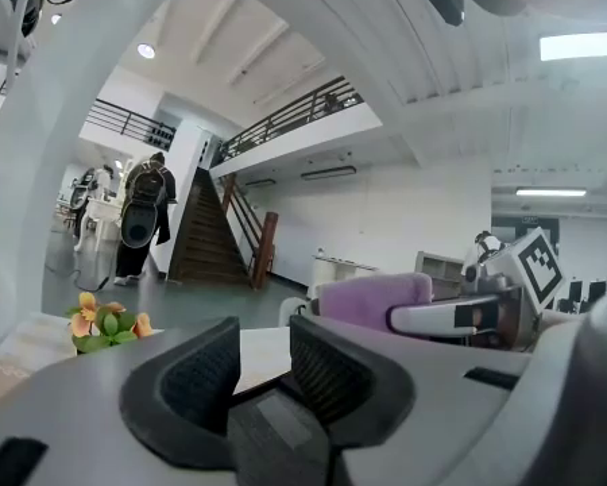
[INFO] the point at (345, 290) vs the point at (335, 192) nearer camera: The point at (345, 290).
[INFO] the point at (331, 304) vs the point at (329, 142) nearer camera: The point at (331, 304).
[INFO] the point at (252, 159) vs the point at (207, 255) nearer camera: The point at (207, 255).
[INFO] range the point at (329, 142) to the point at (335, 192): 1.20 metres.
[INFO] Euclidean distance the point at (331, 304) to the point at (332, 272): 3.23 metres.
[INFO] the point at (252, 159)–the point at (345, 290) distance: 4.26 metres.
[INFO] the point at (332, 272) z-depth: 3.38 metres.
